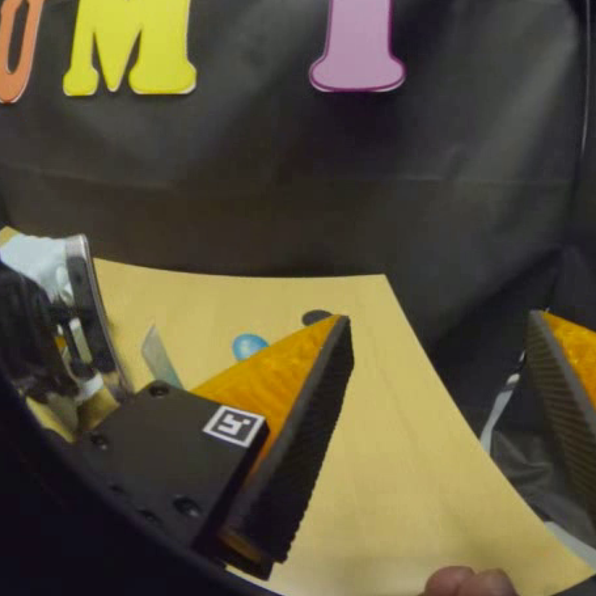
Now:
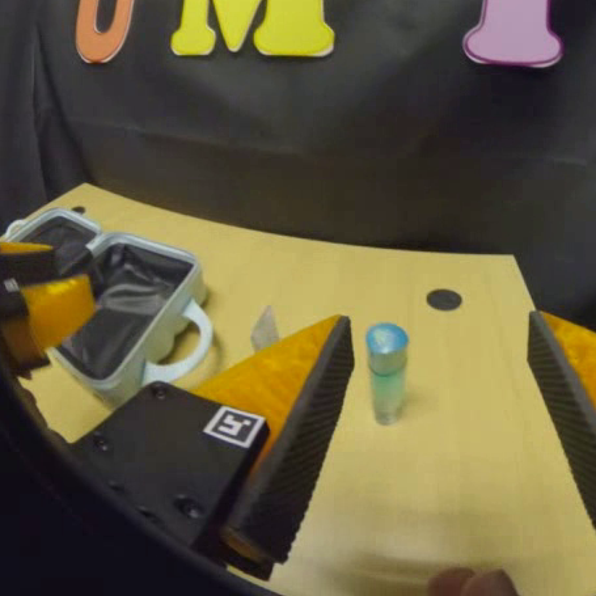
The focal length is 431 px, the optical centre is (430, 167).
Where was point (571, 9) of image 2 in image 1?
[414, 34]
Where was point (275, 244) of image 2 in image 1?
[158, 280]
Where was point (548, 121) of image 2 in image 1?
[399, 141]
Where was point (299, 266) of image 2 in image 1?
[181, 299]
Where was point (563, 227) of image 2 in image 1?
[429, 242]
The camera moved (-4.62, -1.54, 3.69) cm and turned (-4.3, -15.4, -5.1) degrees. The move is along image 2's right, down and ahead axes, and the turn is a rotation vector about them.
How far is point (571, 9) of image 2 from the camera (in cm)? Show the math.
Same point in image 1: (414, 34)
Lens distortion: too large to triangulate
Depth ≈ 69.1 cm
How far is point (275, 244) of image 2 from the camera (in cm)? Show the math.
Same point in image 1: (158, 280)
Lens distortion: too large to triangulate
Depth ≈ 80.1 cm
